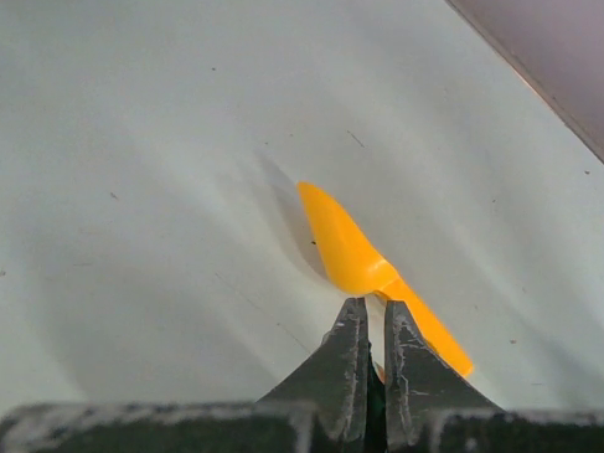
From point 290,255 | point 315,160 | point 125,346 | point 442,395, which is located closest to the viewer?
point 442,395

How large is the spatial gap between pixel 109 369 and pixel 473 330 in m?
0.322

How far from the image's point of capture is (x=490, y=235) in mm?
549

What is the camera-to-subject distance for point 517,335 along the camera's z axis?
1.658 feet

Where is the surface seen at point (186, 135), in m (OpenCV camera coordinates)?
(-0.109, -0.087, 0.543)

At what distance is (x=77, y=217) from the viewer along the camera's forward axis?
0.494 m

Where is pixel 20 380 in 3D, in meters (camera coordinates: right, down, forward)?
(-0.210, 0.117, 0.435)

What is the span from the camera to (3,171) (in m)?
0.502

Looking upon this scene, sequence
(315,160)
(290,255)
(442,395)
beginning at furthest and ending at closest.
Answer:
(315,160) > (290,255) > (442,395)

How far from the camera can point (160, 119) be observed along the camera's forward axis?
1.791ft

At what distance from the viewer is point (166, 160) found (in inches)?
20.83

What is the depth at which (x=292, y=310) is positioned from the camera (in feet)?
1.592

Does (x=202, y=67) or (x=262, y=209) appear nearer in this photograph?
(x=262, y=209)

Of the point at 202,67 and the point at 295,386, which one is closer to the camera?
the point at 295,386

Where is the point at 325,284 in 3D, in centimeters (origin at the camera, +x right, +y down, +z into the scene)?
(2.3, 5.5, 50.0)

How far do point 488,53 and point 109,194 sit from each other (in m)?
0.472

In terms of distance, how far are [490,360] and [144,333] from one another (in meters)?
0.313

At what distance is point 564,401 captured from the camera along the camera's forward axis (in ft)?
1.589

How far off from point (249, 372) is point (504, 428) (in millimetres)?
444

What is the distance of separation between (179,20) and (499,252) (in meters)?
0.420

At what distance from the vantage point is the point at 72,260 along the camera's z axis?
479mm

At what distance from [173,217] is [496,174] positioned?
346 mm

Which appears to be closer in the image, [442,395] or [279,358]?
[442,395]
